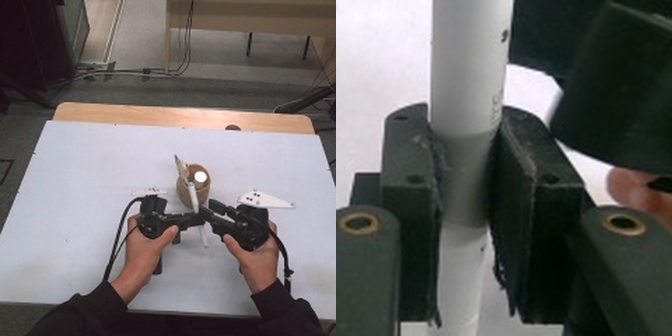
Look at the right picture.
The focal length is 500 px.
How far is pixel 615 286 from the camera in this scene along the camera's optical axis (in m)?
0.065

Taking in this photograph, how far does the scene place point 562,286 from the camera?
82 mm

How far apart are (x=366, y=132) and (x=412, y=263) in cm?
14.2

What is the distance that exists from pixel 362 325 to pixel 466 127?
0.046 metres

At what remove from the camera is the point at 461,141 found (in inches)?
3.61

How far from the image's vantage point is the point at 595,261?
2.81 inches

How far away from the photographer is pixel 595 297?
7.6 centimetres

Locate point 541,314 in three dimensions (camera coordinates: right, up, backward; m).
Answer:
(0.006, -0.023, -0.083)

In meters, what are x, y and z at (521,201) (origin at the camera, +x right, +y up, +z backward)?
(0.002, -0.005, -0.083)

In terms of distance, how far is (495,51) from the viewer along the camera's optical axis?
87 millimetres

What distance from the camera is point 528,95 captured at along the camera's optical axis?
38.3 centimetres

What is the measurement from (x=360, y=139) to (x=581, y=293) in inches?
5.80

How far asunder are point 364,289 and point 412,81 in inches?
8.49

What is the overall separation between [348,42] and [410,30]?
64mm

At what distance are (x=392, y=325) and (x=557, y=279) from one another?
3.5 centimetres

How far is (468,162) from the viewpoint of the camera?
0.307 feet

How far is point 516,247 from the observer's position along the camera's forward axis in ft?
0.274

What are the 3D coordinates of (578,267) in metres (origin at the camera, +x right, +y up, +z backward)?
(0.010, -0.014, -0.077)
